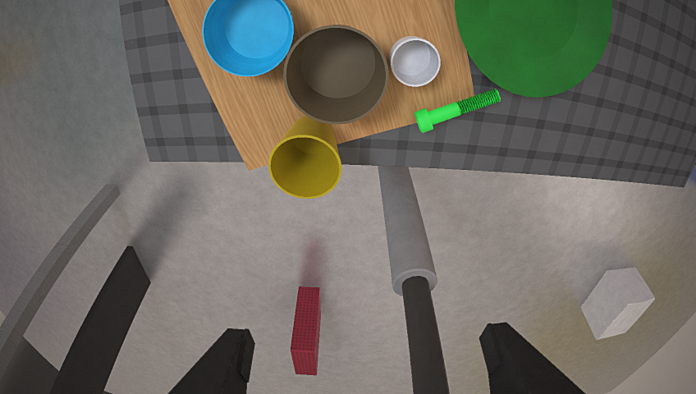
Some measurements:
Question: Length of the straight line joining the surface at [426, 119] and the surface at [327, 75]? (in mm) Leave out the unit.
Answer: 142

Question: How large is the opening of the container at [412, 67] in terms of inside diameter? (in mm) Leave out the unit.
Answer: 56

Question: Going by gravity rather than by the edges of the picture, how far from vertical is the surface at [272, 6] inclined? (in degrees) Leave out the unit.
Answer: 90

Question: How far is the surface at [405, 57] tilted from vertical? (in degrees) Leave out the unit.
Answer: 90

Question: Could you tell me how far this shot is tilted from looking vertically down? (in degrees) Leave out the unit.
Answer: 36

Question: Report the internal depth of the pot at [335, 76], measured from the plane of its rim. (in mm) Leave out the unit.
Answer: 66

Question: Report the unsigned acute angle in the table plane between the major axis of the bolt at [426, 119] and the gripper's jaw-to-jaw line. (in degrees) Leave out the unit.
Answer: 24

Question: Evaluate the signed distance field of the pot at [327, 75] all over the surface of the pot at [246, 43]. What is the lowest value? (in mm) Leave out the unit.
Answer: 5

